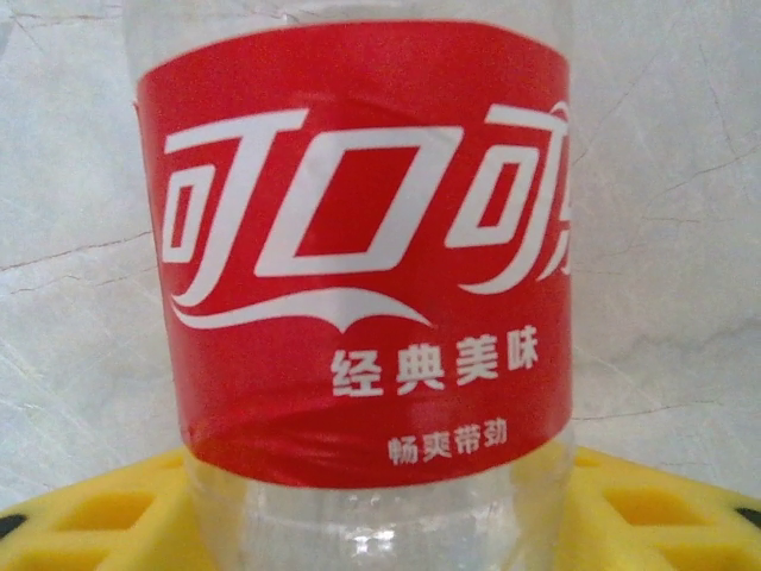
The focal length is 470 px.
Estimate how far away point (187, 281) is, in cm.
6.2
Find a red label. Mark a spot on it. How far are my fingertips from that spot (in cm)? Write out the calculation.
Where the fingertips would meet: pixel (377, 463), depth ≈ 9.3 cm
Red label: pixel (360, 207), depth ≈ 5.4 cm
Forward = object depth - fingertip depth = 5.4 - 9.3 = -3.9 cm
Right of the fingertips ≈ -0.2 cm
Down from the fingertips ≈ -4.4 cm
Total distance = √(forward² + right² + down²) = √((-3.9)² + (-0.2)² + (-4.4)²) = 5.9 cm
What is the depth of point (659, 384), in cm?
10.9
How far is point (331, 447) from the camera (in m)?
0.056
